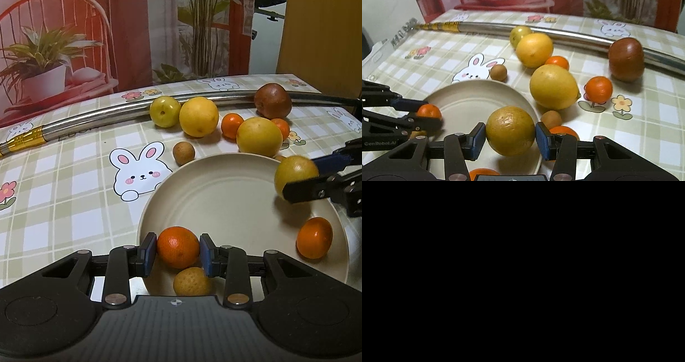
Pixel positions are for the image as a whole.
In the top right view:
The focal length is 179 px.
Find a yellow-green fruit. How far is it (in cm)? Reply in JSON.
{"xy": [510, 130], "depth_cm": 12.9}
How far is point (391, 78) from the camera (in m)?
0.367
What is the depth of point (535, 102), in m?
0.241
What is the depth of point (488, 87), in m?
0.247
